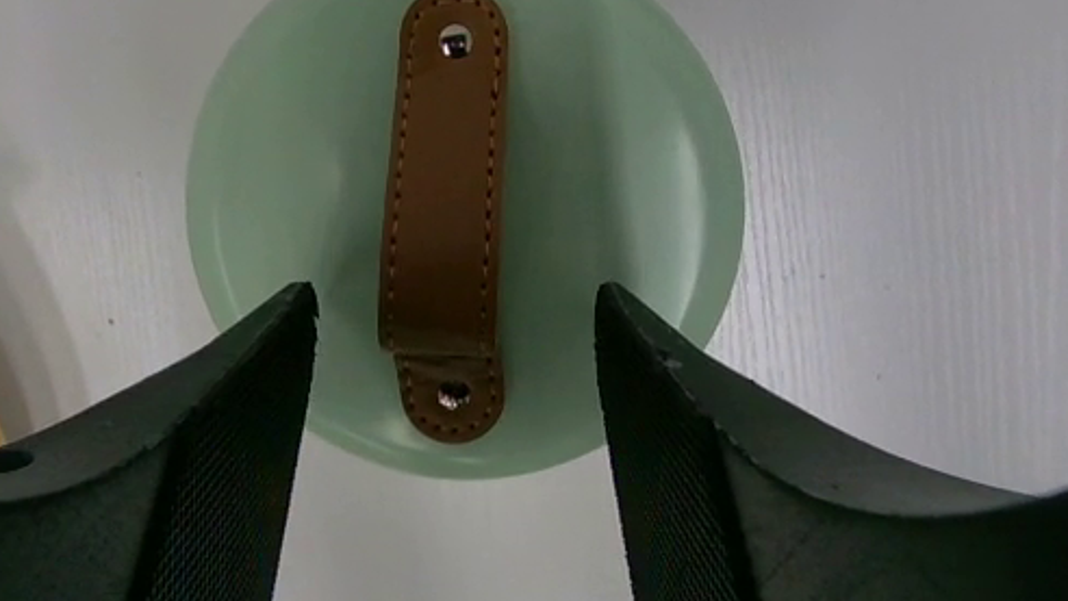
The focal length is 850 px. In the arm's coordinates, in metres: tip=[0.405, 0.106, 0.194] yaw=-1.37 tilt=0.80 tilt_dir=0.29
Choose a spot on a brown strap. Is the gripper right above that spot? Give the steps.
Brown strap: at (446, 207)
Where the gripper would land: (450, 293)
Gap right in the picture ≈ -0.001 m
Gap up in the picture ≈ 0.015 m
Picture right, in the arm's axes = (cos(yaw), sin(yaw)) = (cos(-1.37), sin(-1.37)) = (0.199, -0.980)
Picture up, in the arm's axes = (-sin(yaw), cos(yaw)) = (0.980, 0.199)
Move = gap right × picture right + gap up × picture up = -0.001 × (0.199, -0.980) + 0.015 × (0.980, 0.199) = (0.015, 0.004) m
Target = tip + move = (0.405, 0.106) + (0.015, 0.004) = (0.420, 0.110) m
Length of the move = √(0.015² + 0.004²) = 0.016 m
Lined up (within 0.02 m)? 0.016 < 0.02, so yes
